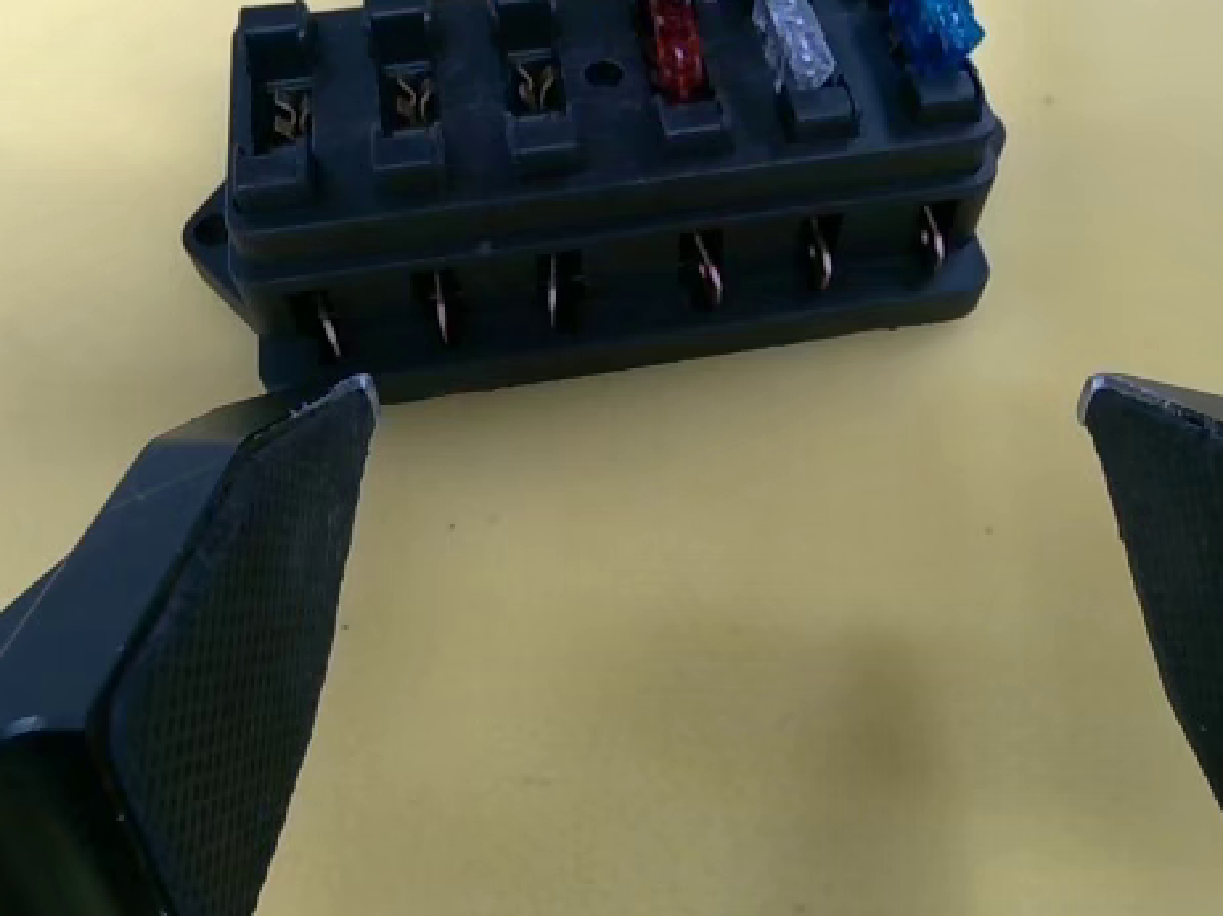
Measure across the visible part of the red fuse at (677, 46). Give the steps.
Real size ≈ 1.3 cm
Endpoints: (675, 2), (681, 102)
Apparent size = √((681 - 675)² + (102 - 2)²) = 100 px
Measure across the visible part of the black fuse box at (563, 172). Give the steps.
Real size ≈ 10.8 cm
Endpoints: (188, 223), (994, 114)
Apparent size = √((994 - 188)² + (223 - 114)²) = 813 px
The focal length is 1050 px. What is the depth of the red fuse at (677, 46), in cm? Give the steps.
Distance from the camera = focal length × real size / apparent size = 1050 × 1.3 / 100 = 13.7 cm
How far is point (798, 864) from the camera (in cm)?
10.7
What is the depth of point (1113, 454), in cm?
9.5
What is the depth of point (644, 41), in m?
0.130
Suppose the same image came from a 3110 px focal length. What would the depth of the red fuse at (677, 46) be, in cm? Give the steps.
Distance from the camera = focal length × real size / apparent size = 3110 × 1.3 / 100 = 40.4 cm
